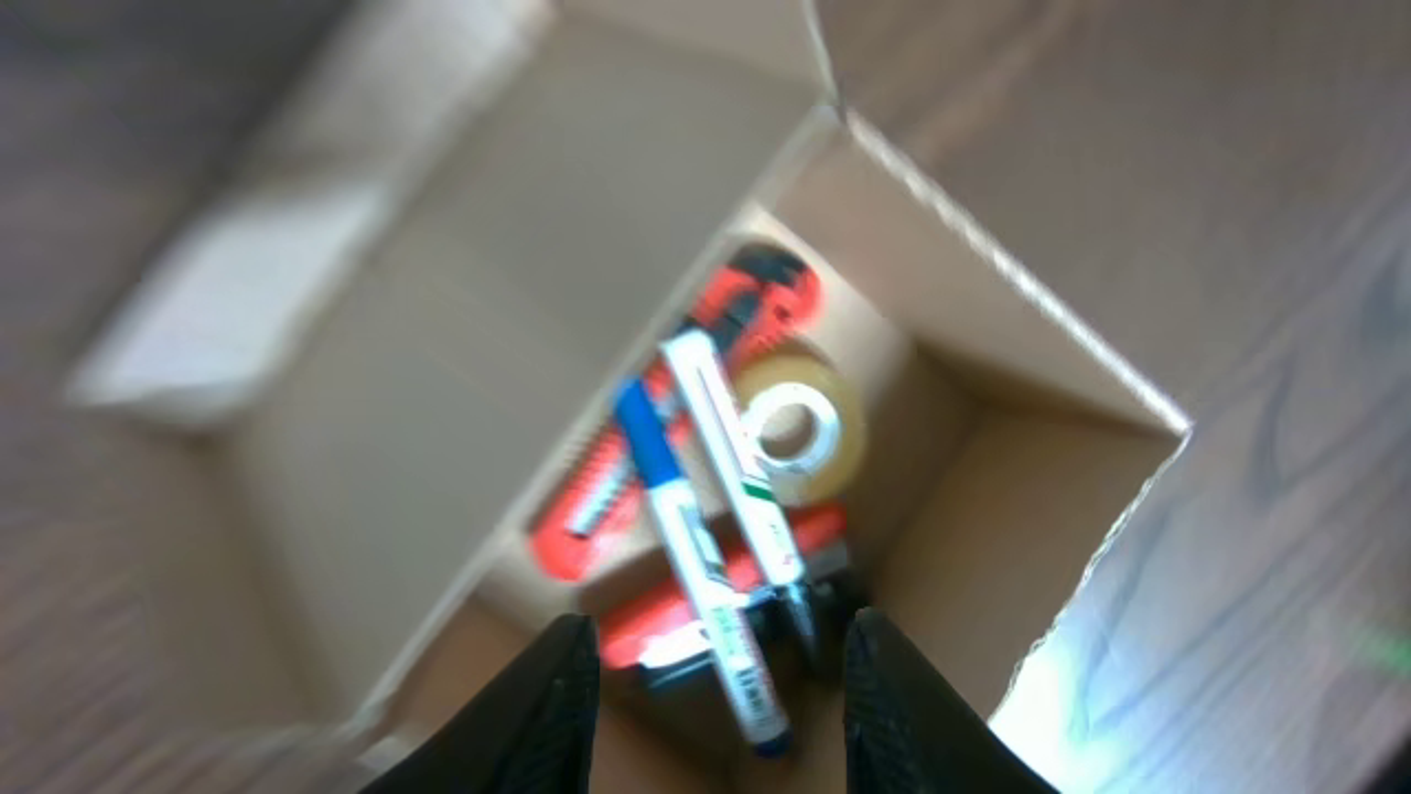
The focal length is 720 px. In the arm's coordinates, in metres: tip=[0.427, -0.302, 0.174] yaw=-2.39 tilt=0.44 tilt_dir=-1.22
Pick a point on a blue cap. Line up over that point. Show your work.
Blue cap: at (658, 470)
Where the gripper would land: (625, 463)
Error right in the image ≈ 0.010 m
Error up in the image ≈ 0.000 m
Image right, in the arm's axes = (cos(yaw), sin(yaw)) = (cos(-2.39), sin(-2.39)) = (-0.731, -0.683)
Image up, in the arm's axes = (-sin(yaw), cos(yaw)) = (0.683, -0.731)
Move = error right × image right + error up × image up = 0.010 × (-0.731, -0.683) + 0.000 × (0.683, -0.731) = (-0.007, -0.007) m
New position = tip + move = (0.427, -0.302) + (-0.007, -0.007) = (0.420, -0.309) m
Distance to move = √((-0.007)² + (-0.007)²) = 0.010 m
Already lined up (within 0.02 m)? 0.010 < 0.02, so yes
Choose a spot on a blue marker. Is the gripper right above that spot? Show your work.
Blue marker: at (693, 552)
Where the gripper would land: (625, 463)
Error right in the image ≈ 0.021 m
Error up in the image ≈ -0.027 m
Image right, in the arm's axes = (cos(yaw), sin(yaw)) = (cos(-2.39), sin(-2.39)) = (-0.731, -0.683)
Image up, in the arm's axes = (-sin(yaw), cos(yaw)) = (0.683, -0.731)
Move = error right × image right + error up × image up = 0.021 × (-0.731, -0.683) + (-0.027) × (0.683, -0.731) = (-0.034, 0.005) m
New position = tip + move = (0.427, -0.302) + (-0.034, 0.005) = (0.393, -0.297) m
Distance to move = √((-0.034)² + 0.005²) = 0.034 m
Lined up (within 0.02 m)? 0.034 ≥ 0.02, so no
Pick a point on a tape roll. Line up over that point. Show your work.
Tape roll: at (785, 382)
Where the gripper would land: (625, 463)
Error right in the image ≈ 0.057 m
Error up in the image ≈ 0.030 m
Image right, in the arm's axes = (cos(yaw), sin(yaw)) = (cos(-2.39), sin(-2.39)) = (-0.731, -0.683)
Image up, in the arm's axes = (-sin(yaw), cos(yaw)) = (0.683, -0.731)
Move = error right × image right + error up × image up = 0.057 × (-0.731, -0.683) + 0.030 × (0.683, -0.731) = (-0.021, -0.061) m
New position = tip + move = (0.427, -0.302) + (-0.021, -0.061) = (0.406, -0.363) m
Distance to move = √((-0.021)² + (-0.061)²) = 0.065 m
Already lined up (within 0.02 m)? 0.065 ≥ 0.02, so no
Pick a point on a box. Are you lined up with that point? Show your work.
Box: at (664, 142)
Where the gripper would land: (625, 463)
Error right in the image ≈ 0.006 m
Error up in the image ≈ 0.096 m
Image right, in the arm's axes = (cos(yaw), sin(yaw)) = (cos(-2.39), sin(-2.39)) = (-0.731, -0.683)
Image up, in the arm's axes = (-sin(yaw), cos(yaw)) = (0.683, -0.731)
Move = error right × image right + error up × image up = 0.006 × (-0.731, -0.683) + 0.096 × (0.683, -0.731) = (0.061, -0.074) m
New position = tip + move = (0.427, -0.302) + (0.061, -0.074) = (0.488, -0.376) m
Distance to move = √(0.061² + (-0.074)²) = 0.096 m
Lined up (within 0.02 m)? 0.096 ≥ 0.02, so no
